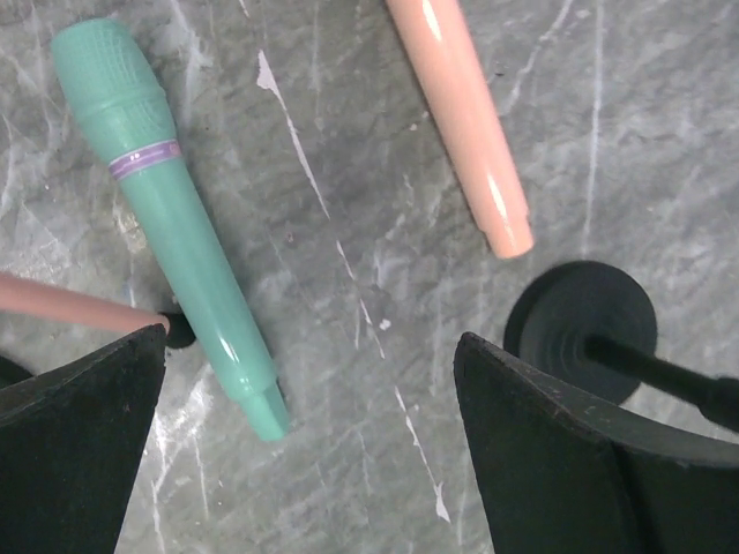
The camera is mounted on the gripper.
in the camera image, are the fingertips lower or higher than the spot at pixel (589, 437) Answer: In the camera image, the fingertips appear higher than the spot at pixel (589, 437).
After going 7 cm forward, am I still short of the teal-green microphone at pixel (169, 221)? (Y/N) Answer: Y.
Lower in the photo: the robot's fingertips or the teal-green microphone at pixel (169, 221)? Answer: In the photo, the robot's fingertips appear lower than the teal-green microphone at pixel (169, 221).
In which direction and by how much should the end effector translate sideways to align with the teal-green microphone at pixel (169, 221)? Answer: 0.074 m to the left, approximately.
